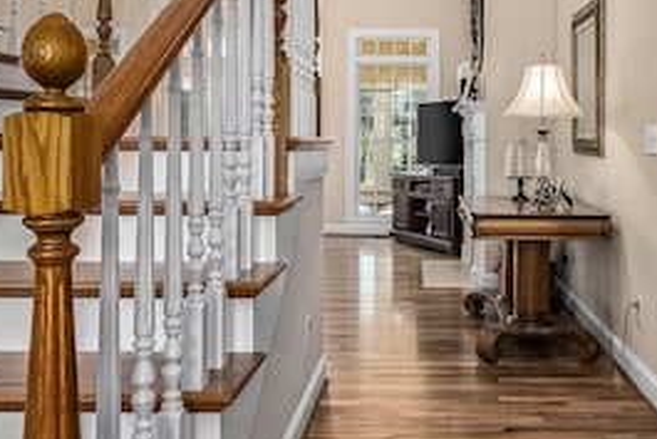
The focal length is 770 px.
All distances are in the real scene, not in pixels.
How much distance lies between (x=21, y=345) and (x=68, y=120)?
112 centimetres

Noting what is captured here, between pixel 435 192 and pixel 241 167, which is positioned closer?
pixel 241 167

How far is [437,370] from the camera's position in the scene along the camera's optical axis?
3541 millimetres

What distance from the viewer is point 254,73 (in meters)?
1.97

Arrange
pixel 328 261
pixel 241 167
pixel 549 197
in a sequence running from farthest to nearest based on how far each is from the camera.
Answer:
1. pixel 328 261
2. pixel 549 197
3. pixel 241 167

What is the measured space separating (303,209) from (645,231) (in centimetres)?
149

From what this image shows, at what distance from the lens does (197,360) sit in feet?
5.16

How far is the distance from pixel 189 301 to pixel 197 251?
0.09 metres

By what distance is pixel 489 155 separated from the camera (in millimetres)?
5376

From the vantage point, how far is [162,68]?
4.05 feet

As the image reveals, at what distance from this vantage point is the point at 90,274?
1954 millimetres

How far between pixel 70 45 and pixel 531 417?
2.47m

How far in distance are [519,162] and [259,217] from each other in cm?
227

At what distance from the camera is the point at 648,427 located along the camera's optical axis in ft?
9.15

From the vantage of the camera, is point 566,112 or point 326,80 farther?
point 326,80

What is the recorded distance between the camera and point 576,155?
466cm

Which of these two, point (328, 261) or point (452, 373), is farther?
point (328, 261)

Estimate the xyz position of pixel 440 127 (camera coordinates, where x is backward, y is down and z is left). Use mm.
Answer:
(-7497, -913, -1120)

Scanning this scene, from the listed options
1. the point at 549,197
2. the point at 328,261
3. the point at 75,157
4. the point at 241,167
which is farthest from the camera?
the point at 328,261

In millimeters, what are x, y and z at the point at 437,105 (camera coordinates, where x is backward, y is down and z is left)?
(-7510, -1139, -1099)

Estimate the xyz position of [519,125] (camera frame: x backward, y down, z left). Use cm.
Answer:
(-512, -65, -131)

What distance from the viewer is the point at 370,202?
893 centimetres

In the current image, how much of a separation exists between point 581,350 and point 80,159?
3.17 meters
